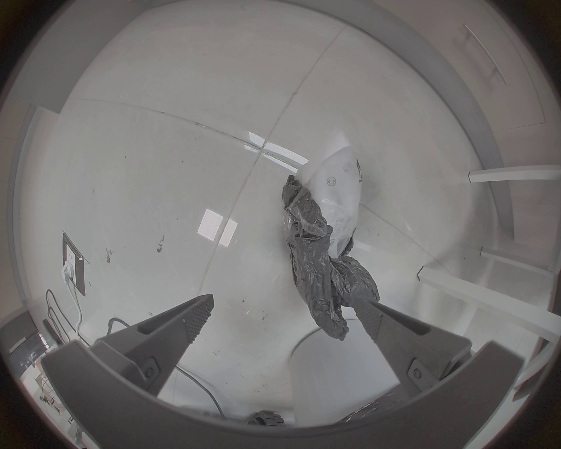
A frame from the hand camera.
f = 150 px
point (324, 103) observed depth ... 7.3 in
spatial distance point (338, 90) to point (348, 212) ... 8.5 in
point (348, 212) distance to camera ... 5.1 in
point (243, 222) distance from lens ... 7.6 in
